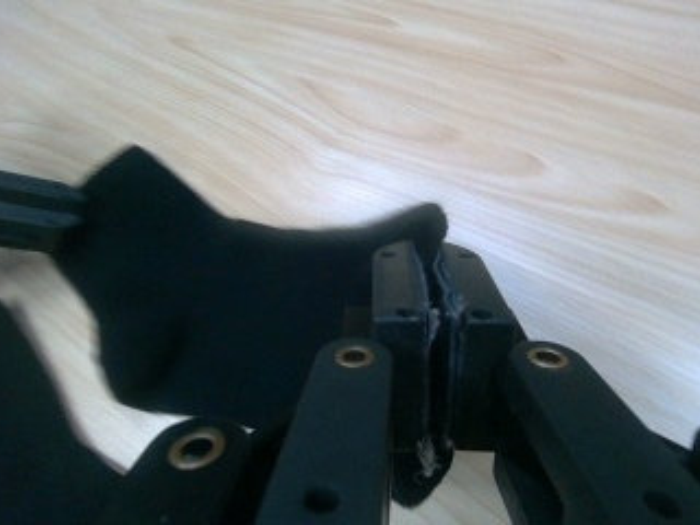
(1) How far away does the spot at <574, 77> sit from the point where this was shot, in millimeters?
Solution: 217 millimeters
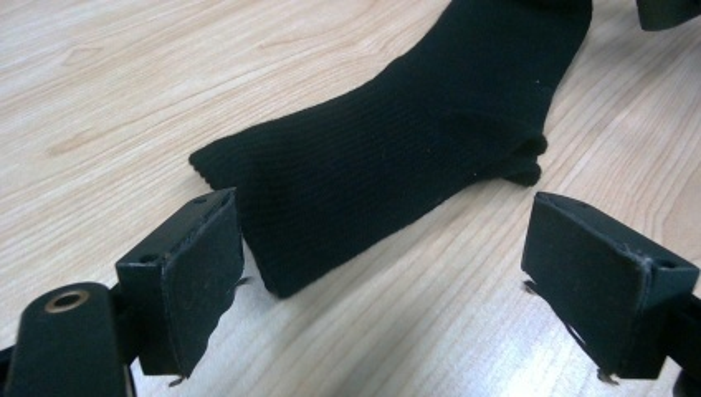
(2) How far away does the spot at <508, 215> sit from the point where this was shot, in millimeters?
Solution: 160 millimeters
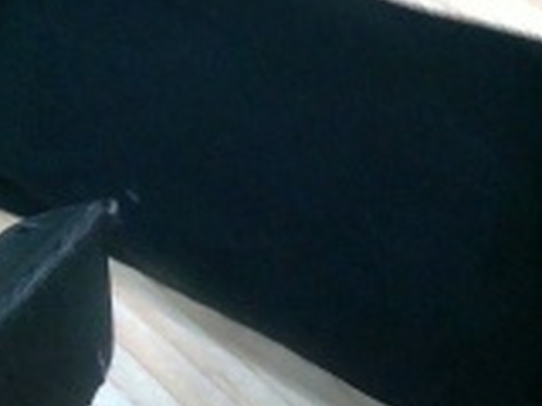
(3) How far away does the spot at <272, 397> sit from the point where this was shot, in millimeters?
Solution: 138 millimeters
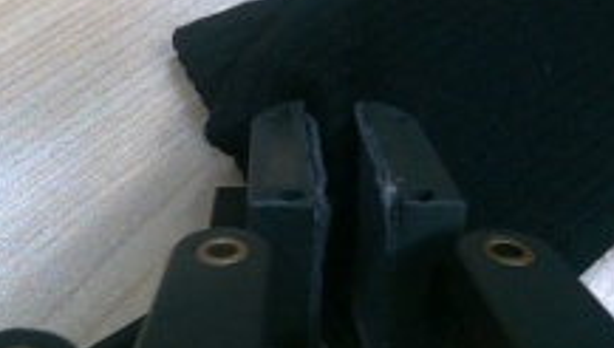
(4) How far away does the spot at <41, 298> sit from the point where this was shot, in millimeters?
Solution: 108 millimeters
